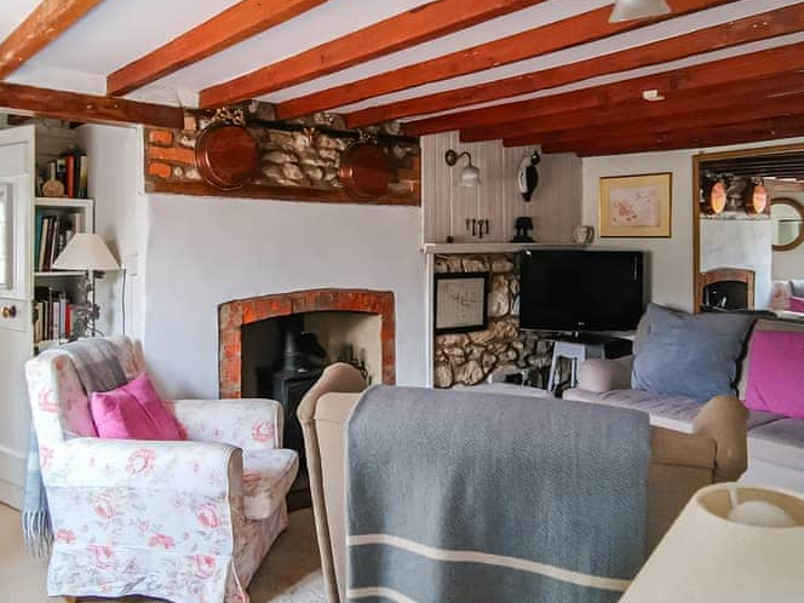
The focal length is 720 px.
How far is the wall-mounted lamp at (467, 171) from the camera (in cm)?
459.0
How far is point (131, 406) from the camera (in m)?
2.920
